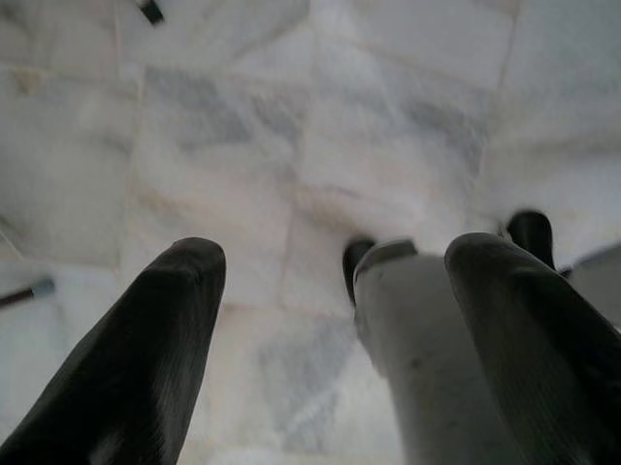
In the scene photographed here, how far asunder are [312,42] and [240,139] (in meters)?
0.179

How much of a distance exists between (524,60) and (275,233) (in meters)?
0.451

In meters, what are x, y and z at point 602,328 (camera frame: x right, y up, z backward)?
(0.046, -0.015, -0.062)

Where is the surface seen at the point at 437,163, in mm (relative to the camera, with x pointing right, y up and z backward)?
(185, 106, -592)

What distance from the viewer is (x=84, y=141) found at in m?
0.604

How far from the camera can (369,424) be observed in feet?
2.065

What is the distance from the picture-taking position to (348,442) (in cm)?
63.3

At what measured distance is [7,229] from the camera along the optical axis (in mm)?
620

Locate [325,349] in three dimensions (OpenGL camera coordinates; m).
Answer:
(0.018, -0.182, -0.618)

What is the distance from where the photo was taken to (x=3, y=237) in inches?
24.47

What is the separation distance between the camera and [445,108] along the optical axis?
58.4 centimetres

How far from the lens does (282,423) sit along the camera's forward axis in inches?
24.85

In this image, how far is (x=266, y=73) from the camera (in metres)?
0.587

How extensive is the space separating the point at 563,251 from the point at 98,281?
0.728 metres

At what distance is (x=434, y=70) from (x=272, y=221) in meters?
0.330

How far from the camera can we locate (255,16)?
0.580 m

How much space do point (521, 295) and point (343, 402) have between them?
61.1 cm

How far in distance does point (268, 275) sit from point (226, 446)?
289 millimetres
